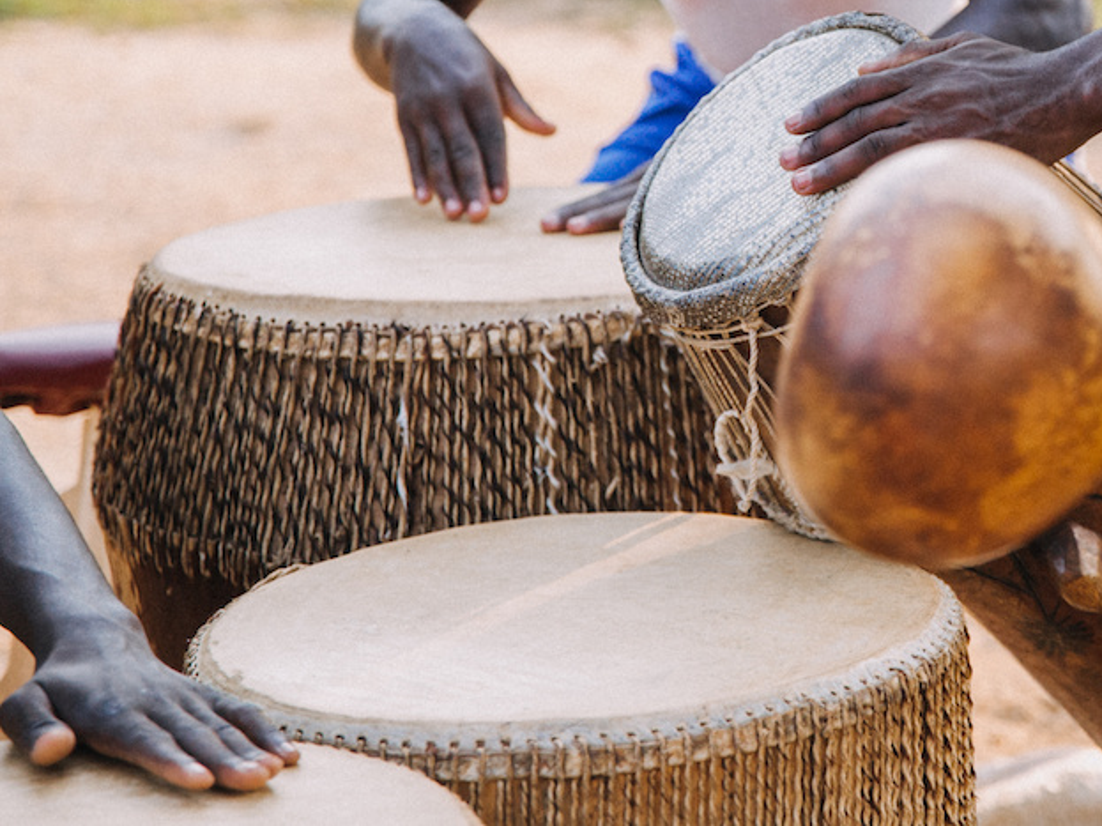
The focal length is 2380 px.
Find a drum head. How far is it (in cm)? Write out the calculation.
Position in the image: (570, 630)
Edges: (188, 662), (952, 609)
Size in the image = √((952 - 188)² + (662 - 609)²) = 766 px
Real size ≈ 46.8 cm
Distance = focal length · real size / size in the image = 2380 · 46.8 / 766 = 145.4 cm
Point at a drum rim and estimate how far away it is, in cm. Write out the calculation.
Position in the image: (627, 729)
Edges: (186, 671), (966, 660)
Size in the image = √((966 - 186)² + (671 - 660)²) = 780 px
Real size ≈ 44.2 cm
Distance = focal length · real size / size in the image = 2380 · 44.2 / 780 = 134.9 cm
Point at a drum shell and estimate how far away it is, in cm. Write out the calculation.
Position in the image: (370, 432)
Edges: (94, 469), (694, 390)
Size in the image = √((694 - 94)² + (469 - 390)²) = 605 px
Real size ≈ 43.0 cm
Distance = focal length · real size / size in the image = 2380 · 43.0 / 605 = 169.2 cm
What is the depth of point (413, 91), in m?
2.033
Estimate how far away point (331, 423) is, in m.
1.673
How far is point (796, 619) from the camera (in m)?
1.463
